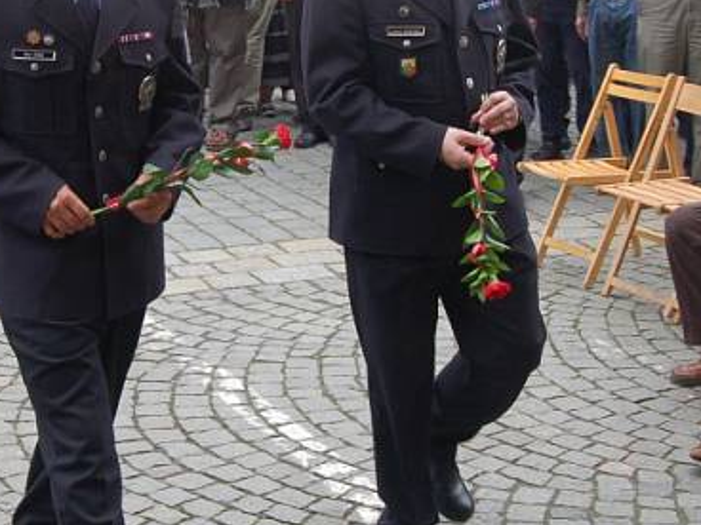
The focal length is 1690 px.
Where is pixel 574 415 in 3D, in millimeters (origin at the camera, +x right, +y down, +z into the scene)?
(842, 577, 6485)

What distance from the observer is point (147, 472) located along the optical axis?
19.3 ft

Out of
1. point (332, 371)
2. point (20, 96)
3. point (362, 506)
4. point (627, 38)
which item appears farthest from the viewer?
point (627, 38)

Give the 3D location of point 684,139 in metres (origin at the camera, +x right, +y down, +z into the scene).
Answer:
(2.13, -0.79, 10.93)

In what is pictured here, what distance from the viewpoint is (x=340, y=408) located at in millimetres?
6533

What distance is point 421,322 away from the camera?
494 cm

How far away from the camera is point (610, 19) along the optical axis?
1044cm

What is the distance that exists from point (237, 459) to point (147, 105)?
71.3 inches

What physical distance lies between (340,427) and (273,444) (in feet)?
1.00

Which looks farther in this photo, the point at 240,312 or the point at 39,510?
the point at 240,312

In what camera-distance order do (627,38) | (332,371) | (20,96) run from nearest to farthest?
1. (20,96)
2. (332,371)
3. (627,38)

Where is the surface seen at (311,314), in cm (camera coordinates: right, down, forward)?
(-18, 24, 782)

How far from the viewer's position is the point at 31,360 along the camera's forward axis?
445 centimetres

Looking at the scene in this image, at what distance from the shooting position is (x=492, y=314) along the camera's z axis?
16.2 feet

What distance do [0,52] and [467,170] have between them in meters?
1.33

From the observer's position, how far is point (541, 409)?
654 cm

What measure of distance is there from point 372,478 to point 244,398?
0.96 meters

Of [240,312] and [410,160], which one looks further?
[240,312]

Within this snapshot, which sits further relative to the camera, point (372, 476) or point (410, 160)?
point (372, 476)

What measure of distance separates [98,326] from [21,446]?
174 cm

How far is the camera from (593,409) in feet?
21.5

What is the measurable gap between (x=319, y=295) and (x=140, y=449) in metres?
2.21

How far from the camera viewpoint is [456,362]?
5.17m
